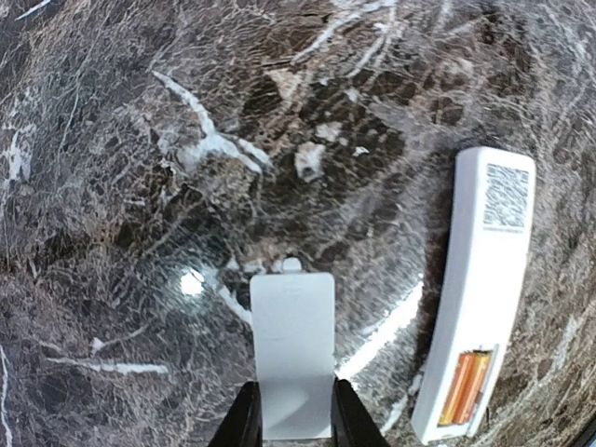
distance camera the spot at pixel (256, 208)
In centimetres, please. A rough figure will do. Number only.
14
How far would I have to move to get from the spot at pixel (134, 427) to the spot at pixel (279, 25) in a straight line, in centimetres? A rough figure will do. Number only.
23
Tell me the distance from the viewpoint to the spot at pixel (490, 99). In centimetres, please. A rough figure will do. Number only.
13
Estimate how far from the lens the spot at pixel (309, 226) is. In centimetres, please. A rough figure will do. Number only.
14
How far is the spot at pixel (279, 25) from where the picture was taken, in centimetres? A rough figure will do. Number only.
13
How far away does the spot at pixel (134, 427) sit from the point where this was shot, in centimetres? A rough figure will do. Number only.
15
